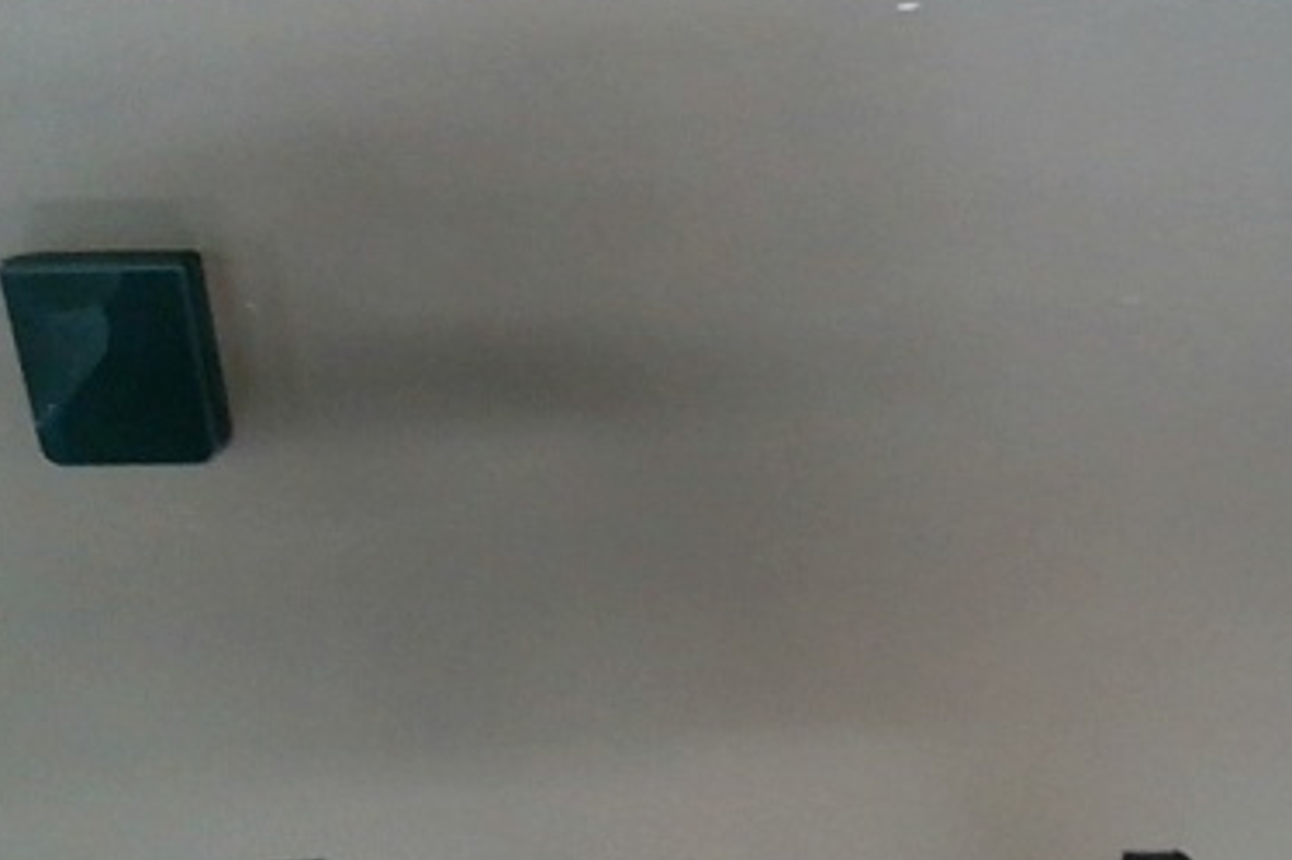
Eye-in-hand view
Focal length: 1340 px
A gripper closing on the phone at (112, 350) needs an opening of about 3.0 inches.
